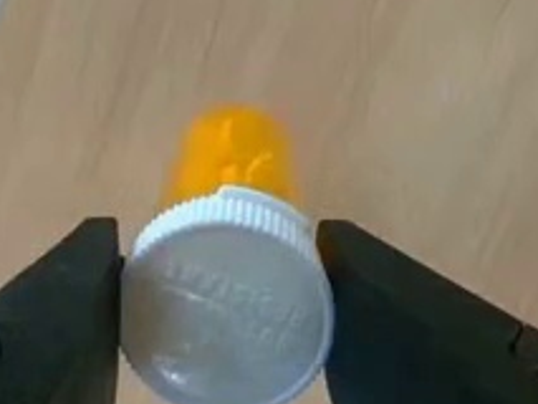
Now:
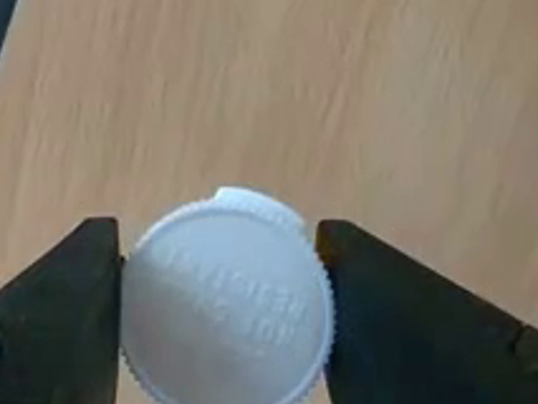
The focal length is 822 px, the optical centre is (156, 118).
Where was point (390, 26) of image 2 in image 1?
out of view
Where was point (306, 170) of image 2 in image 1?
[348, 62]
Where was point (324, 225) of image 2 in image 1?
on the gripper
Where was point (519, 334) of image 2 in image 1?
on the gripper
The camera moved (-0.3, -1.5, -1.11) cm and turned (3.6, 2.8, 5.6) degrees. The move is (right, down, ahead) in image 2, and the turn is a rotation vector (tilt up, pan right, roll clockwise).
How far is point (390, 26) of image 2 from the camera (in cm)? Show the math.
Match in image 1: out of view, so can't triangulate
Depth by eye ≈ 17.3 cm
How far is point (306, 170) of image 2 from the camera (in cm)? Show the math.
Match in image 1: (348, 62)
Lens distortion: small
With the camera's turn undone = (348, 62) rotated by (-3.6, -2.8, -5.6) degrees = (302, 98)
Parallax in y = 98 - 170 = -72 px
Pixels from centre = 98 - 118 = -20 px
Depth = (focal length · move down - pixels from centre · move ahead) / parallax = (822 · (-1.5) - (-20) · (-1.11)) / (-72) = (-1233 - 22.2) / (-72) = -1255.2 / (-72) = 17.4 cm
